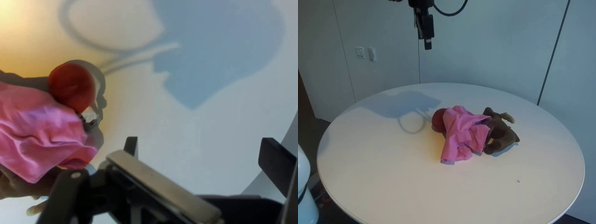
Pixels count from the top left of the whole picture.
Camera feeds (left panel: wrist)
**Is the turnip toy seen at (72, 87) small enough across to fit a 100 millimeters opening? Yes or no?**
yes

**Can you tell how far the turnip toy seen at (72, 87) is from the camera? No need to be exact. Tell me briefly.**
Looks like 342 millimeters.

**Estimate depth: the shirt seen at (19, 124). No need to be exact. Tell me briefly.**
Close to 346 millimeters.

